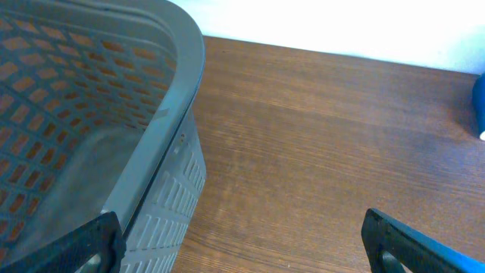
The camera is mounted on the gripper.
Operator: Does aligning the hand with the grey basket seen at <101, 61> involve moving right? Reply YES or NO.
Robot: NO
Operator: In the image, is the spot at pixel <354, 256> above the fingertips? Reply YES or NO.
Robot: NO.
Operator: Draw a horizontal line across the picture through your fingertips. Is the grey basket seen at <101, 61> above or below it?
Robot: In the picture, the grey basket seen at <101, 61> is above the fingertips.
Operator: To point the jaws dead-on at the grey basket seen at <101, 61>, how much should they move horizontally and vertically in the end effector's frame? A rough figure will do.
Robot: It's 16 centimeters left and 3 centimeters up.
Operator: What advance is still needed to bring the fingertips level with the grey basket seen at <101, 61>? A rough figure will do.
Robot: Roughly 21 centimeters ahead of the tips.
